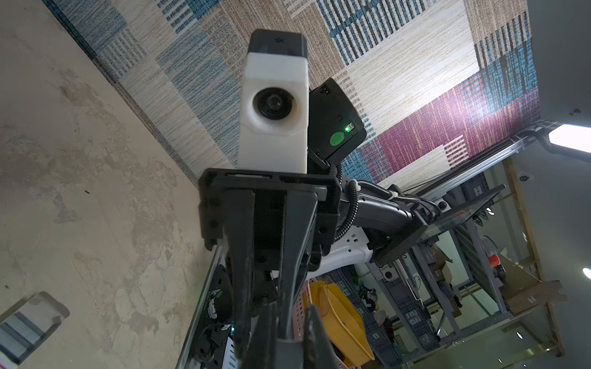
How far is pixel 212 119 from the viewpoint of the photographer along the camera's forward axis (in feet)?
2.110

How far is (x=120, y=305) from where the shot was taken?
326 mm

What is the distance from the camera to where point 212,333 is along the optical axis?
1.411ft

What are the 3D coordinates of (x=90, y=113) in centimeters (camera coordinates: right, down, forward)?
(-39.7, -12.9, 44.7)

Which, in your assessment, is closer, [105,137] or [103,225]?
[103,225]

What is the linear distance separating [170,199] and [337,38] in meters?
0.536

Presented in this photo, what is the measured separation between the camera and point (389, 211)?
1.315ft

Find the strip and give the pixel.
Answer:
(291, 363)

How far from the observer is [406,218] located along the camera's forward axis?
430 millimetres

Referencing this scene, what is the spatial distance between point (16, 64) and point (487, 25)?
3.151ft

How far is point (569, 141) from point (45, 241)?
41.24 inches

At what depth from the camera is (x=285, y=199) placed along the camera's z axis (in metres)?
0.155

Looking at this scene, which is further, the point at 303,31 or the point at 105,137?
the point at 303,31

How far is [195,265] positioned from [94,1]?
2.026 ft

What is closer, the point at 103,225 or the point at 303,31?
the point at 103,225

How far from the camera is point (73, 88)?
1.434 ft

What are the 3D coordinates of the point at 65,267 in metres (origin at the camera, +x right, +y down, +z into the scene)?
(-0.288, 0.097, 0.288)

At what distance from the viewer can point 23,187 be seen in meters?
0.289
